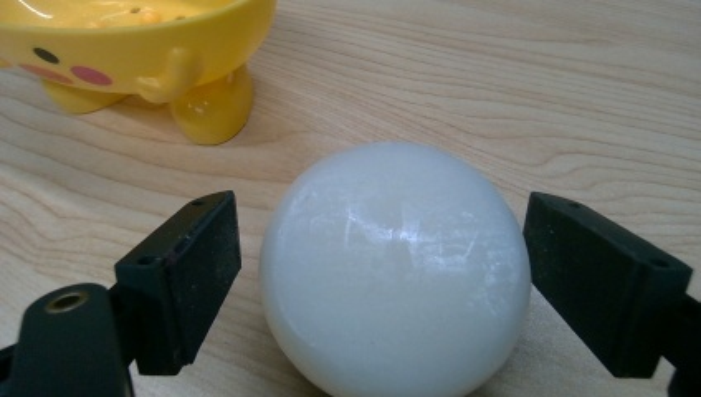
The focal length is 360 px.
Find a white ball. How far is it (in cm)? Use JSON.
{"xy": [395, 270], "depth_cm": 6.7}
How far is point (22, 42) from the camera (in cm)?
9.4
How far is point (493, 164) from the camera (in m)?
0.134
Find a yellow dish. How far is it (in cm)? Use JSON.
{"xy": [164, 50], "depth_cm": 9.6}
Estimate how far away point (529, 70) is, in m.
0.156
